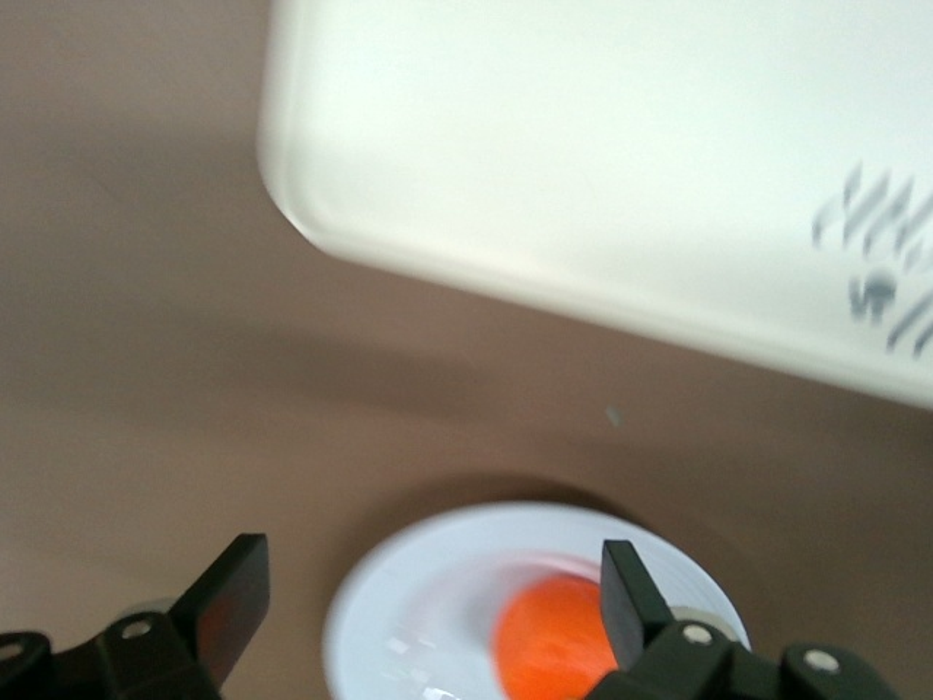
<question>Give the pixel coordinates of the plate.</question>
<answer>(395, 627)</answer>
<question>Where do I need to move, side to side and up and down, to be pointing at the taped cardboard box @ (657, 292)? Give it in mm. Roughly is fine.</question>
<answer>I can't answer that: there isn't a taped cardboard box in the photo.</answer>
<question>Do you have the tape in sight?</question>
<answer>No.</answer>
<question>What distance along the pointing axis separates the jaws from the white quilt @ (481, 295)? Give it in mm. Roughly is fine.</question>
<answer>No white quilt in view, so I can't say.</answer>
